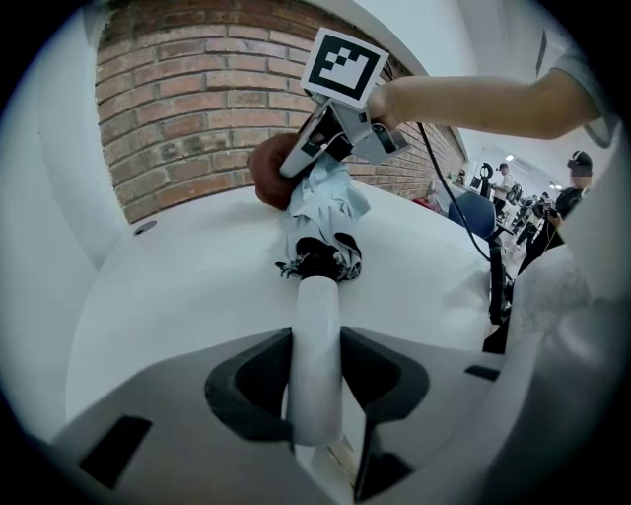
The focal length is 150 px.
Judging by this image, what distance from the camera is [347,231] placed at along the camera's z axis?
13.6cm

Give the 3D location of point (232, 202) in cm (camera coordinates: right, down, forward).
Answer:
(-21.4, -13.0, 34.5)

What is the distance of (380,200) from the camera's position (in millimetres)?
410

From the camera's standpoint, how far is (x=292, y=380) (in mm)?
76

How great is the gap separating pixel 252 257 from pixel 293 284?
0.239 ft

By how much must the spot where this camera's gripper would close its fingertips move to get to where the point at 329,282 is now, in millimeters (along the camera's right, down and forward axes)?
(3, -31, 3)

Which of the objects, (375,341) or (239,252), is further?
(239,252)

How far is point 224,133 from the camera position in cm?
31.8

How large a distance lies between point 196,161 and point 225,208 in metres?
0.194

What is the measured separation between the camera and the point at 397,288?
0.165 meters

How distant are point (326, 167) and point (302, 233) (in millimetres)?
134

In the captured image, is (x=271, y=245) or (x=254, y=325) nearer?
(x=254, y=325)

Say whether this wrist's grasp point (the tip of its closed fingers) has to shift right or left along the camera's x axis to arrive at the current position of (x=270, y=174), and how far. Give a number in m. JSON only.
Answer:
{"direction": "left", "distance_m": 0.076}

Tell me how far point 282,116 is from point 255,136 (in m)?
0.113

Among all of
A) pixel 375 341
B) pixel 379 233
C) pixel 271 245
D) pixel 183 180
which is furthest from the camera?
pixel 183 180

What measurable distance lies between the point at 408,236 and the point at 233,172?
0.505 m

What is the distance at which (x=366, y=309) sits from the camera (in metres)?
0.144

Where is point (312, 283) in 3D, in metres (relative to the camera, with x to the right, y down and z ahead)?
(-0.003, 0.023, 0.111)

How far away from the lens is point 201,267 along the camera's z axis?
0.564ft

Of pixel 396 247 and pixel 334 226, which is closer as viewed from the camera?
pixel 334 226

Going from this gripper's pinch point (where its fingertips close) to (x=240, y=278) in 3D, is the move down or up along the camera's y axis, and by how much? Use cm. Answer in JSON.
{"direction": "up", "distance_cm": 2.3}

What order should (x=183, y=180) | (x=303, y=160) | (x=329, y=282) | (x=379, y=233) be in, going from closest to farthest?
(x=329, y=282)
(x=303, y=160)
(x=379, y=233)
(x=183, y=180)

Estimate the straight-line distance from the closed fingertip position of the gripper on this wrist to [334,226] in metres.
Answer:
0.083

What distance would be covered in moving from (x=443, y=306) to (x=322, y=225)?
0.567 ft

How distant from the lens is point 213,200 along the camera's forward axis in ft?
1.179

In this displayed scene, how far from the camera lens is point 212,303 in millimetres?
136

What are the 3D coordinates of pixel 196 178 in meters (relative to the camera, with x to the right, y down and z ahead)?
(-0.343, -0.218, 0.339)
